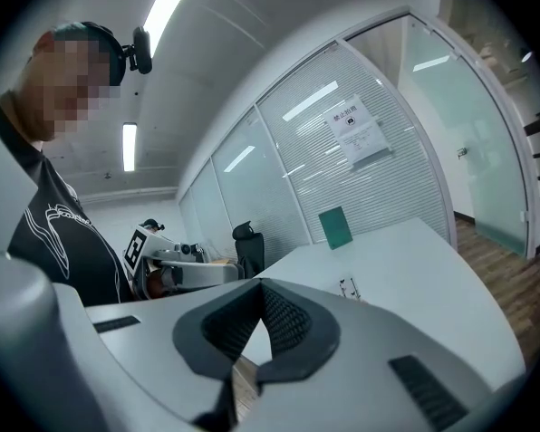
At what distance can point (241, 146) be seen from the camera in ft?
5.224

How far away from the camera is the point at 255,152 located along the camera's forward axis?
57.99 inches

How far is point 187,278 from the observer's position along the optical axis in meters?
0.138

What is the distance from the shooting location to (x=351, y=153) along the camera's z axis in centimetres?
88.4

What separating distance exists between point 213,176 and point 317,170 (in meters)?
1.680

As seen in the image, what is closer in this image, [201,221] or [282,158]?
[282,158]

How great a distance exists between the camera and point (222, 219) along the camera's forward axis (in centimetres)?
210.6

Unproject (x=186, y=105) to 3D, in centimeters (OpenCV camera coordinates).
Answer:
(-169.1, -225.5, 202.5)

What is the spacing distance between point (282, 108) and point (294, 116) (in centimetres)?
19.1

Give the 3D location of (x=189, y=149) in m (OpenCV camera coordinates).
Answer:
(-1.760, -1.458, 2.552)

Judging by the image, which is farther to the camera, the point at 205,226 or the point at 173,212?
the point at 173,212

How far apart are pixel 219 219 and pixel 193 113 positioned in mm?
2384

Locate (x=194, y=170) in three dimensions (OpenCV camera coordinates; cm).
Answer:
(-155.6, -93.3, 250.4)

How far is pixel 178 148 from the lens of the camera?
2.972 m

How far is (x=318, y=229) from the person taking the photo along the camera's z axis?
3.857 ft

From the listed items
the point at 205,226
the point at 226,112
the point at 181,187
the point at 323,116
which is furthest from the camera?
the point at 181,187

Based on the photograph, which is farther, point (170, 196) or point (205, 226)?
point (170, 196)

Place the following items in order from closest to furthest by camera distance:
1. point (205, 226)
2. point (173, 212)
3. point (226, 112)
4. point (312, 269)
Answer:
1. point (312, 269)
2. point (226, 112)
3. point (205, 226)
4. point (173, 212)

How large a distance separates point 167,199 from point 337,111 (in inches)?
172.12

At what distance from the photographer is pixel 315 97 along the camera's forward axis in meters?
0.936

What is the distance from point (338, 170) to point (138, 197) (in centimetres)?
460.8

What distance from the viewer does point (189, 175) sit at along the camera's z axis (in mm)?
2696

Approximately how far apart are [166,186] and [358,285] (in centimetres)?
464.2
